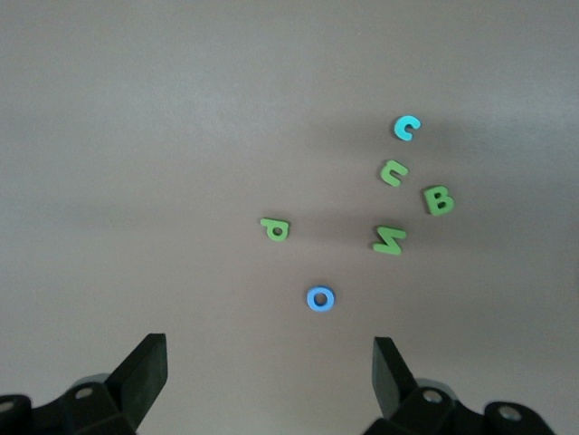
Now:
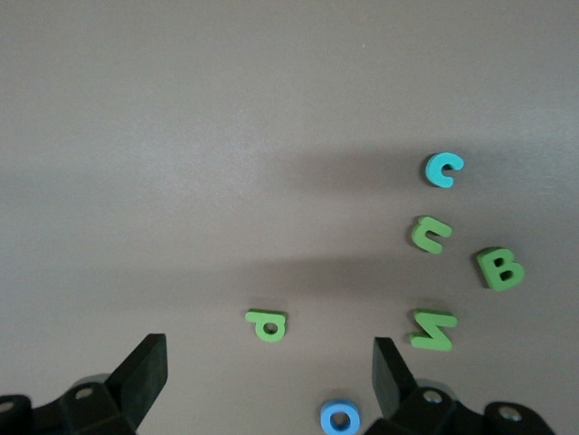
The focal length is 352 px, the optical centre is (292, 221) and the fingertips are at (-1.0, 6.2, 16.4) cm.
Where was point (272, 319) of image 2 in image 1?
[279, 225]
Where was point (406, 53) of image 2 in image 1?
[388, 41]
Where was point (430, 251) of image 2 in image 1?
[392, 184]
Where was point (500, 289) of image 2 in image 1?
[437, 214]
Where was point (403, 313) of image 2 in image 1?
[370, 227]
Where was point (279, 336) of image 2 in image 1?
[283, 237]
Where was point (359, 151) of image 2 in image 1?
[349, 111]
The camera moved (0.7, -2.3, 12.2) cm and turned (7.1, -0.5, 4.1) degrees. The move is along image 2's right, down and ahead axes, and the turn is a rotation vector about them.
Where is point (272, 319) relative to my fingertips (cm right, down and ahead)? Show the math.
Match in image 1: (279, 225)
Lens distortion: small
Corrected for the turn = (279, 225) rotated by (-7.1, 0.5, -4.1) degrees = (284, 270)
Disparity in y = 270 - 319 = -49 px
Pixels from centre = 270 - 221 = 49 px
Depth = (focal length * move down - pixels from centre * move ahead) / disparity = (352 * (-2.3) - 49 * 12.2) / (-49) = (-809.6 - 597.8) / (-49) = -1407.4 / (-49) = 28.7 cm
Right of the camera = (x - centre x) * depth / focal length = (272 - 292) * 28.7 / 352 = -1.6 cm
Down from the camera = (y - centre y) * depth / focal length = (319 - 221) * 28.7 / 352 = 8.0 cm
Offset = (right, down, depth) - fingertips = (-1.6, 8.0, 28.7) - (-1.0, 6.2, 16.4) = (-0.6, 1.8, 12.3) cm
Between the fingers? no
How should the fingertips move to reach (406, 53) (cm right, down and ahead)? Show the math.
Match in image 1: (388, 41)
Lens distortion: small
Corrected for the turn = (388, 41) rotated by (-7.1, 0.5, -4.1) degrees = (375, 87)
Disparity in y = 87 - 53 = 34 px
Pixels from centre = 87 - 221 = -134 px
Depth = (focal length * move down - pixels from centre * move ahead) / disparity = (352 * (-2.3) - (-134) * 12.2) / 34 = (-809.6 - (-1634.8)) / 34 = 825.2 / 34 = 24.3 cm
Right of the camera = (x - centre x) * depth / focal length = (406 - 292) * 24.3 / 352 = 7.9 cm
Down from the camera = (y - centre y) * depth / focal length = (53 - 221) * 24.3 / 352 = -11.6 cm
Offset = (right, down, depth) - fingertips = (7.9, -11.6, 24.3) - (-1.0, 6.2, 16.4) = (8.9, -17.8, 7.9) cm
Between the fingers? no
